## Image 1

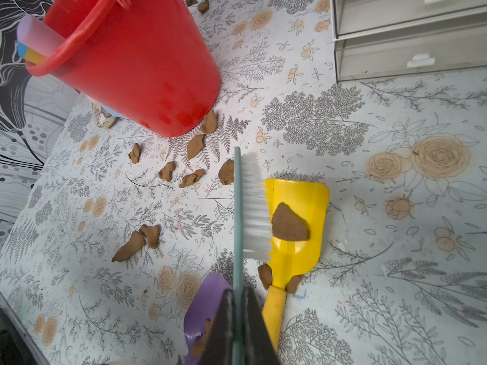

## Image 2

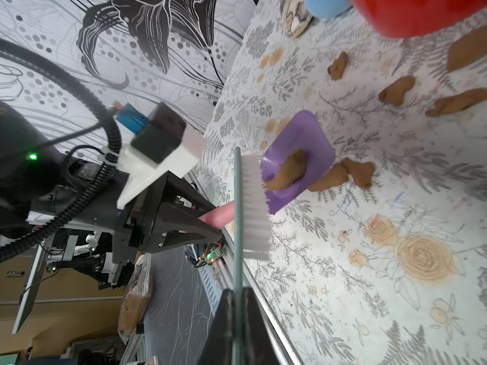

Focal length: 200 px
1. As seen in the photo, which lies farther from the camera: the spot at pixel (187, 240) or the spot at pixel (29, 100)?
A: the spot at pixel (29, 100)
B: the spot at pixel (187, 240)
A
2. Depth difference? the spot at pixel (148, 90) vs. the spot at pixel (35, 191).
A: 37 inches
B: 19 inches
B
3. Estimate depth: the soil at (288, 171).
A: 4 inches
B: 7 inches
B
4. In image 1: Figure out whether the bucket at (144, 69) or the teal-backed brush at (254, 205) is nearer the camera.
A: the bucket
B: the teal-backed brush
B
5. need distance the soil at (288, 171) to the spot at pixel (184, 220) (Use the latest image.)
4 inches
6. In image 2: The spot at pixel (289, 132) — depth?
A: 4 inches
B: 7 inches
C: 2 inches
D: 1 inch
B
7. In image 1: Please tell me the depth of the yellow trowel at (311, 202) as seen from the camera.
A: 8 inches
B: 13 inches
A
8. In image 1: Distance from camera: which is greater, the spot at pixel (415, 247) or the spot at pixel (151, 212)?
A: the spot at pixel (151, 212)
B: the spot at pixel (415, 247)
A
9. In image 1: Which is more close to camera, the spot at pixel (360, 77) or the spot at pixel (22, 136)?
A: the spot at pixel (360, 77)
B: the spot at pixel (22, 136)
A
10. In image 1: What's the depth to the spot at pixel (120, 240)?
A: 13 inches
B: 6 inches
A
